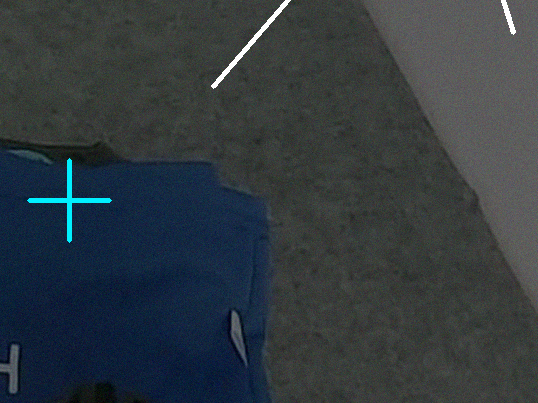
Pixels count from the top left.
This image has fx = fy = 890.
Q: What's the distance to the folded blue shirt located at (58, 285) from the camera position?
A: I'd say 13.3 inches.
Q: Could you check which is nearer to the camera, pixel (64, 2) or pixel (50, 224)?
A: Going with pixel (50, 224).
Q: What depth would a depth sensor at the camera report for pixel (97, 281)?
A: About 13.5 inches from the camera.
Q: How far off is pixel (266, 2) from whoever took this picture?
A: 23.0 inches or so.
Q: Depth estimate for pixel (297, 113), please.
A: 21.4 inches or so.
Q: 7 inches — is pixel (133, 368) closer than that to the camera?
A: No.
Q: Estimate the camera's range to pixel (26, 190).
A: 13.6 inches.
